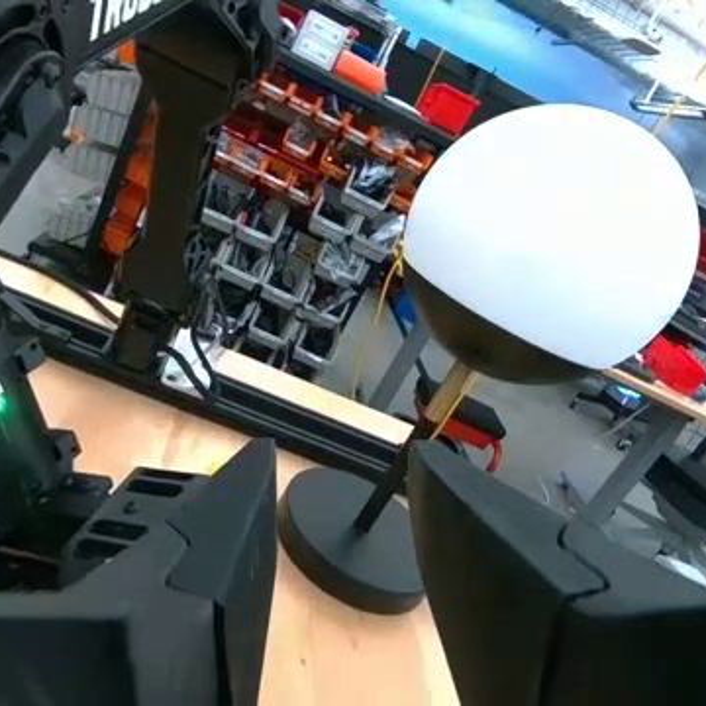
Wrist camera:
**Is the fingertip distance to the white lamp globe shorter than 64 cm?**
yes

